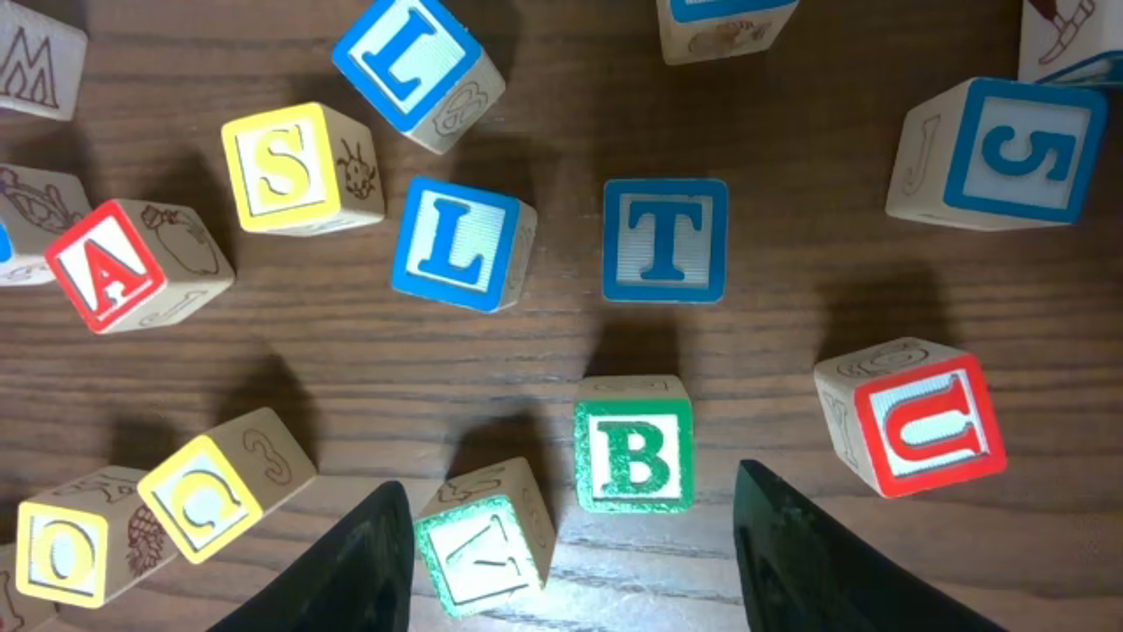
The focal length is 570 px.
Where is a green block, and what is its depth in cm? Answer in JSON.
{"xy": [634, 418], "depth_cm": 14.5}
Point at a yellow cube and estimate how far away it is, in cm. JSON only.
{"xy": [302, 165], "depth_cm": 15.0}
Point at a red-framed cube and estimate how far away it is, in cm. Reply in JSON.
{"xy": [902, 388], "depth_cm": 13.6}
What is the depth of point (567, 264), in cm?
17.4
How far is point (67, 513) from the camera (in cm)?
16.7
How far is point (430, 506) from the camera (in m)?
0.162
